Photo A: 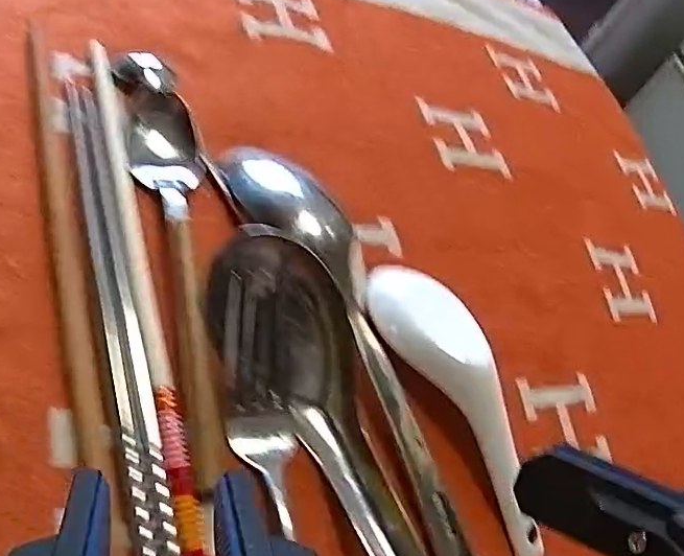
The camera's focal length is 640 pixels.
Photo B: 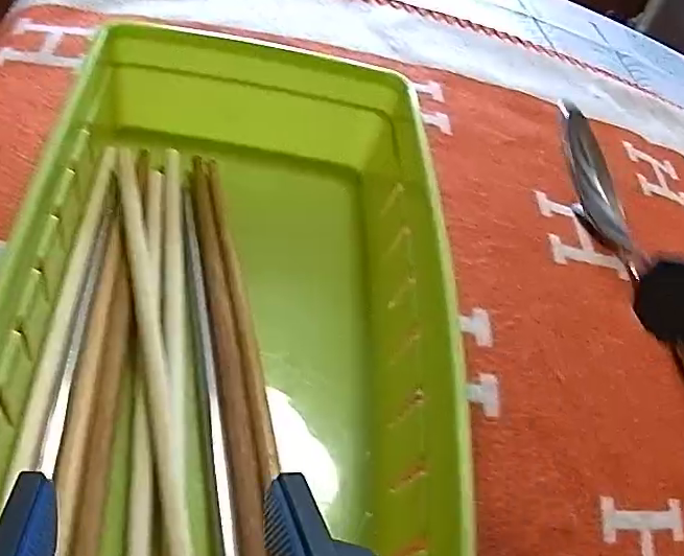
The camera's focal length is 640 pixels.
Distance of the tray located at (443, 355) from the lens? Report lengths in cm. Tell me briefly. 17cm, roughly.
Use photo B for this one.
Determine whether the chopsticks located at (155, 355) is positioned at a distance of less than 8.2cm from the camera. no
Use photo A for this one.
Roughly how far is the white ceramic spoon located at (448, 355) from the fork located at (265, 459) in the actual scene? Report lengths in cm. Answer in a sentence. My estimate is 7cm.
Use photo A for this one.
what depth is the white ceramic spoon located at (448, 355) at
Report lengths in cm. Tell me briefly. Roughly 21cm.
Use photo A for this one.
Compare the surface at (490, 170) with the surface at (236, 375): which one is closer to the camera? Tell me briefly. The surface at (236, 375).
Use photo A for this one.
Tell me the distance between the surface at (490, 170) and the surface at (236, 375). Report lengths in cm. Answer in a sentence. It's about 19cm.
